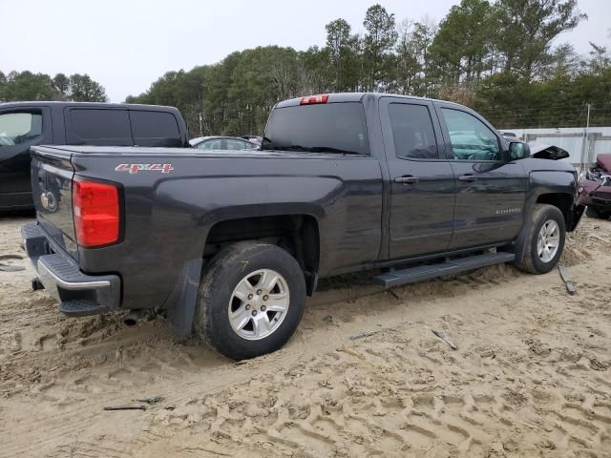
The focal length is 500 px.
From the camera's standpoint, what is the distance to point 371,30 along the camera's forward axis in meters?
41.6

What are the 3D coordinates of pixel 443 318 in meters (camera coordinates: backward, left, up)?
(-4.38, -1.21, -0.78)

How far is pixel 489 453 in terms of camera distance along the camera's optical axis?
2502 mm

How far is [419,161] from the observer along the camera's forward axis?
170 inches

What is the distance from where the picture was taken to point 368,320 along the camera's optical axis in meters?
4.30

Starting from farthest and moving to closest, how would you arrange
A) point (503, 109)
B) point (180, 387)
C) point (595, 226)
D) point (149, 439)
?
point (503, 109)
point (595, 226)
point (180, 387)
point (149, 439)

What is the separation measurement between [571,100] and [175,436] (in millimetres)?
29976

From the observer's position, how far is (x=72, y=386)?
3131 millimetres

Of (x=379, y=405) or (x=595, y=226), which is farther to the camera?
(x=595, y=226)

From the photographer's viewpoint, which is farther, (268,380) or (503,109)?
(503,109)

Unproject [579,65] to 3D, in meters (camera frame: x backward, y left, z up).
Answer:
(-33.16, -18.15, 10.87)

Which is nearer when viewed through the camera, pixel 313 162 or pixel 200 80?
pixel 313 162

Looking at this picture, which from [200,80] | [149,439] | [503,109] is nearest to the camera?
[149,439]

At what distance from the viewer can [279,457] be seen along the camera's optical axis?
2.45 meters

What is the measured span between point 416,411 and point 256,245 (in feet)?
4.83

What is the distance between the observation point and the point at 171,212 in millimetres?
2980

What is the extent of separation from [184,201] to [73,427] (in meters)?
1.38

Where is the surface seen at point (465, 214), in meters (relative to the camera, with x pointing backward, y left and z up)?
(-4.72, -1.51, 0.14)

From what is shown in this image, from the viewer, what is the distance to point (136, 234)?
114 inches

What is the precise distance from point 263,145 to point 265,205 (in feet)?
6.18

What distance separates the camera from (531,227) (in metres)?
5.55

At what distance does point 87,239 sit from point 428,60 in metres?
44.6

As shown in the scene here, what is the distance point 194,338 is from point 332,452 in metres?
1.72
